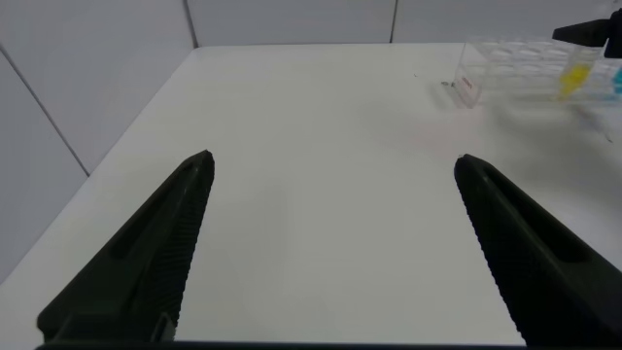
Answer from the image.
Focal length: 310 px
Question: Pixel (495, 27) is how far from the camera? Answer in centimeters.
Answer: Maybe 60.4 centimeters.

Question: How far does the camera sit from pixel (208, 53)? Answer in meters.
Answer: About 0.606 meters from the camera.

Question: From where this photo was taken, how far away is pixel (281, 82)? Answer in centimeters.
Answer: Roughly 51.2 centimeters from the viewpoint.

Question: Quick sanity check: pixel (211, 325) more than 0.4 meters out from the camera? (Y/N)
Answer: N

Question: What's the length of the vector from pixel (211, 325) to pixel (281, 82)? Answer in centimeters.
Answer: Straight line: 38.4 centimeters.

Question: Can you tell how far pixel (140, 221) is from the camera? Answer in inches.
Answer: It's roughly 3.2 inches from the lens.

